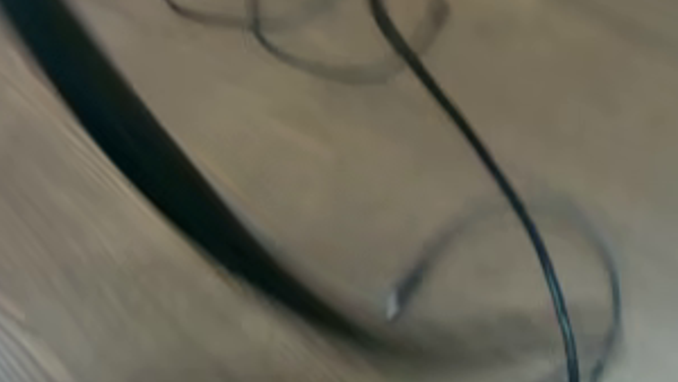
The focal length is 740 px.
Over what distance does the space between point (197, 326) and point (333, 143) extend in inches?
7.72

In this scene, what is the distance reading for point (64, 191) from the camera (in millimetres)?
718

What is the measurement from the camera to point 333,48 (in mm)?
720

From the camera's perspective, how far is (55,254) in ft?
2.232

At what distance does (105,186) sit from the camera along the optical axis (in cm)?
70.6

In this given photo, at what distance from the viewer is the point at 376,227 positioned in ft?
1.982

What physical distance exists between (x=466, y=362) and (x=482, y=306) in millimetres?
46

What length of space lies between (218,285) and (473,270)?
212mm

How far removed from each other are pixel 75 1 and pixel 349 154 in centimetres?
40.6

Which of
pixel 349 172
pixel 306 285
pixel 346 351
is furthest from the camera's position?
pixel 349 172

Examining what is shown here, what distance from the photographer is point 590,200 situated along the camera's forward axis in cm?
56.2

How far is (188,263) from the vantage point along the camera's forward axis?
63.6cm

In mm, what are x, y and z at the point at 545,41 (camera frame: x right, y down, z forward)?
(188, -134, 654)

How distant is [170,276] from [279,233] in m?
0.099

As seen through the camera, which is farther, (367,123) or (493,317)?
(367,123)

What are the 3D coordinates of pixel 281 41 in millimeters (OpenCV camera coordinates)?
(-54, -146, 742)

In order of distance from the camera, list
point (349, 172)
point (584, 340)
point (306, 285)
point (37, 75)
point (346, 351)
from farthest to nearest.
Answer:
point (37, 75) > point (349, 172) > point (306, 285) > point (346, 351) > point (584, 340)

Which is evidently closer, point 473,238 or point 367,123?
point 473,238

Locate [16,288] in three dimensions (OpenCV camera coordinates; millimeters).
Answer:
(-281, 87, 673)

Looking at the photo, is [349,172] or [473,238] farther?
[349,172]

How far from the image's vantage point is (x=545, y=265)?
0.545m

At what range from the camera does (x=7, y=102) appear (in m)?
0.802

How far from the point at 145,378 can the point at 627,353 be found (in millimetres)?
370
